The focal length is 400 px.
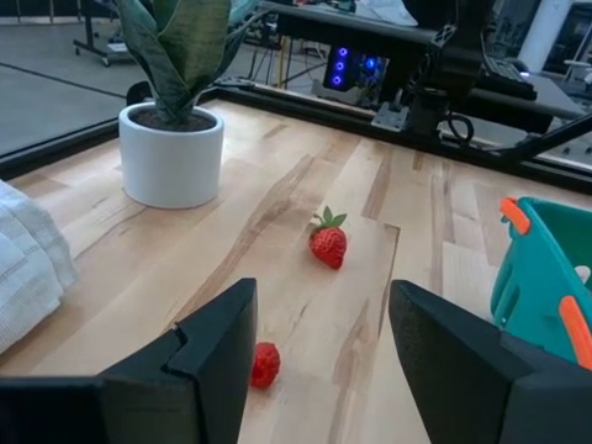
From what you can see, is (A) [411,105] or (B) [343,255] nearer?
(B) [343,255]

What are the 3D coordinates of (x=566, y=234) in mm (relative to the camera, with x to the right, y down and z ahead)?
(226, 11, 336)

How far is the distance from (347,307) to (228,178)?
24.6 cm

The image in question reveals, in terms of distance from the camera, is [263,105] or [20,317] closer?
[20,317]

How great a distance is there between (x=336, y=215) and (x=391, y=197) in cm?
11.0

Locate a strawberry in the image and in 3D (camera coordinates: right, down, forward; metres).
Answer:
(329, 242), at (0.032, 0.019, 0.376)

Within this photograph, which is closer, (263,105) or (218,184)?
(218,184)

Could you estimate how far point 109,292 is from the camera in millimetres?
305

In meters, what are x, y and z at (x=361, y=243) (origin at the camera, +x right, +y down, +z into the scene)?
(0.070, 0.023, 0.426)

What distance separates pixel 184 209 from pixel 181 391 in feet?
1.27

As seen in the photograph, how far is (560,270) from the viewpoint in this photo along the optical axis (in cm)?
21.3

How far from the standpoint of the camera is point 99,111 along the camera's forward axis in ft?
9.49

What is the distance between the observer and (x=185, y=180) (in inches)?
16.02

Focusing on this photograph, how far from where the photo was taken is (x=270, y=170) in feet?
1.79

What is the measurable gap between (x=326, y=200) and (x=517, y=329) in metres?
0.27

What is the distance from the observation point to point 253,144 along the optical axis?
61.7 cm

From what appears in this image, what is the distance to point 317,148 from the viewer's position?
64.9cm

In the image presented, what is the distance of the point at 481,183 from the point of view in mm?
640
